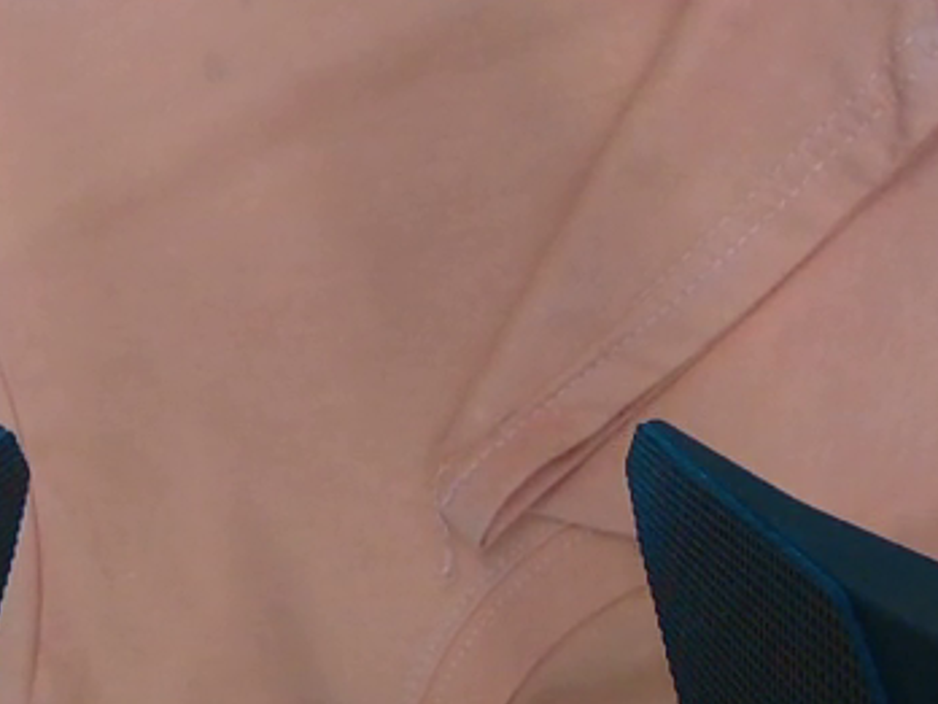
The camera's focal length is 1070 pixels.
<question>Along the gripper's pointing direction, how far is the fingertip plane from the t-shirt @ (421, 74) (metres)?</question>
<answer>About 0.131 m.</answer>
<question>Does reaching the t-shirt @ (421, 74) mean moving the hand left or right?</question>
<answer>Right.</answer>
